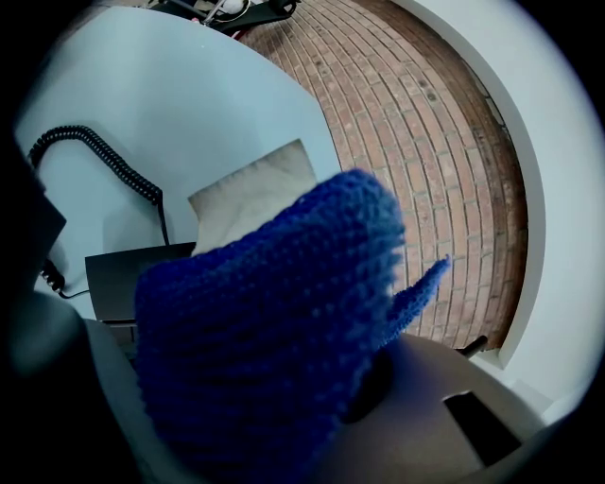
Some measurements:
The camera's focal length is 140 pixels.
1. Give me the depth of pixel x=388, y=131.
approximately 0.408 meters
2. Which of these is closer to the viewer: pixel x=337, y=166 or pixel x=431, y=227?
pixel x=431, y=227
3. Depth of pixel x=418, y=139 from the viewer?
approximately 0.355 meters
